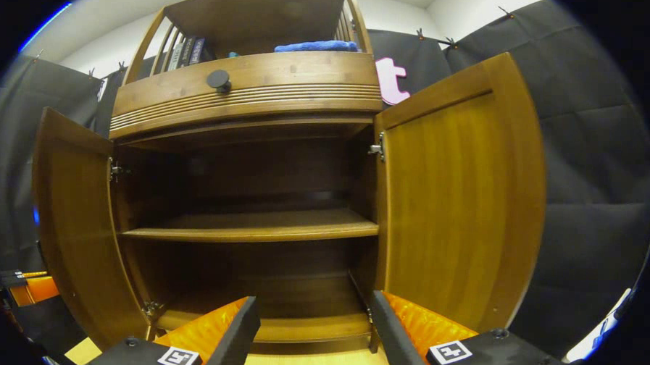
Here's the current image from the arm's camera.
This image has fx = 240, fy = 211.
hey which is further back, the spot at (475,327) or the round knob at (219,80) round knob at (219,80)
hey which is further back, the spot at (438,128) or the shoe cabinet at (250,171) shoe cabinet at (250,171)
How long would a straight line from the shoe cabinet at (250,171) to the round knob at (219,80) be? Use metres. 0.485
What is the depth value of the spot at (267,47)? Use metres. 0.731
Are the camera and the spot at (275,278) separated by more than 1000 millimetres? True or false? false
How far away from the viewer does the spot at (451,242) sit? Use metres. 0.228
